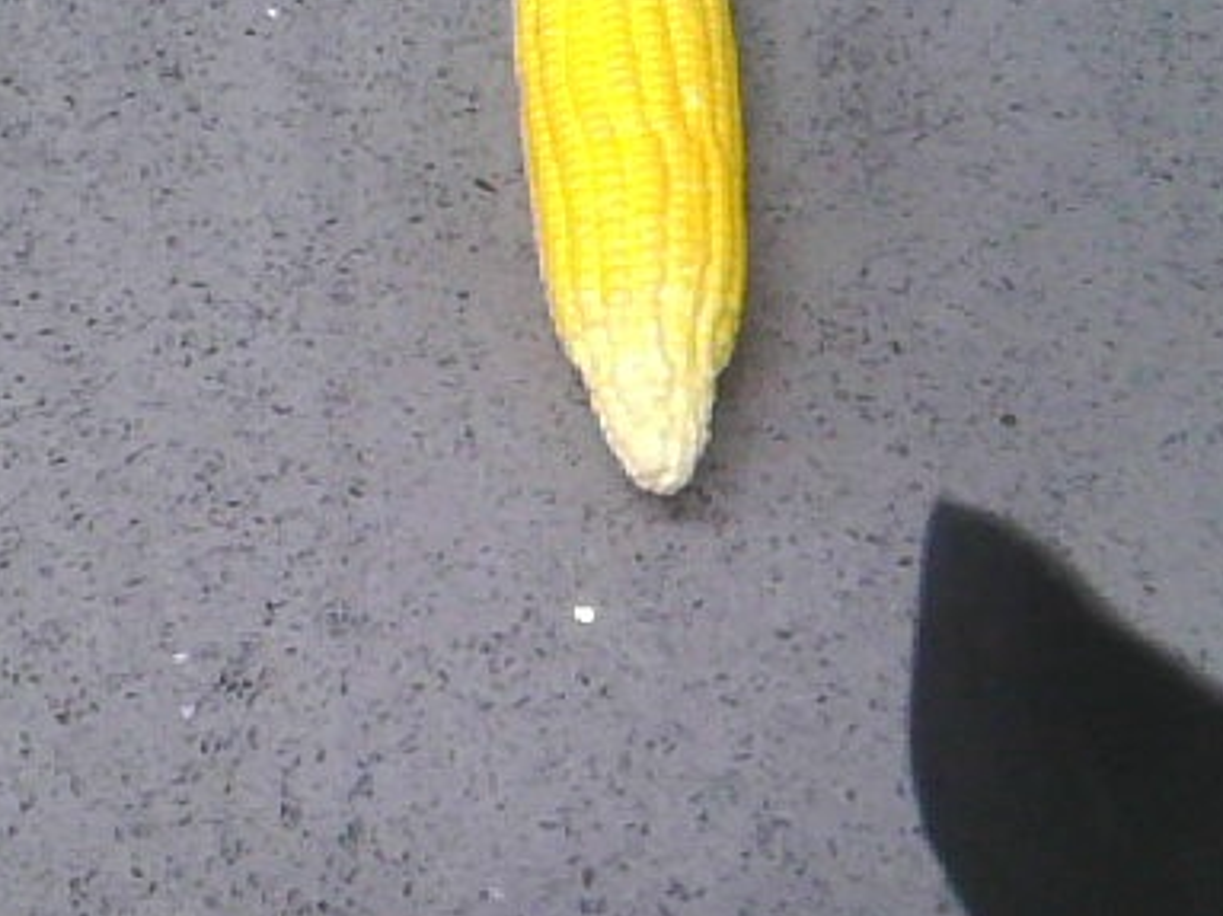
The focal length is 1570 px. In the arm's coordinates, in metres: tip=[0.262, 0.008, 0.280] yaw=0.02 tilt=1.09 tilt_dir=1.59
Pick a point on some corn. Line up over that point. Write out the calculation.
Corn: pixel (627, 113)
Spot straight below the gripper: below the image
Error right in the image ≈ 0.039 m
Error up in the image ≈ 0.185 m
Image right, in the arm's axes = (cos(yaw), sin(yaw)) = (cos(0.02), sin(0.02)) = (1.000, 0.020)
Image up, in the arm's axes = (-sin(yaw), cos(yaw)) = (-0.020, 1.000)
Move = error right × image right + error up × image up = 0.039 × (1.000, 0.020) + 0.185 × (-0.020, 1.000) = (0.035, 0.186) m
New position = tip + move = (0.262, 0.008) + (0.035, 0.186) = (0.297, 0.194) m
Length of the move = √(0.035² + 0.186²) = 0.189 m
Already lined up (within 0.02 m)? 0.189 ≥ 0.02, so no
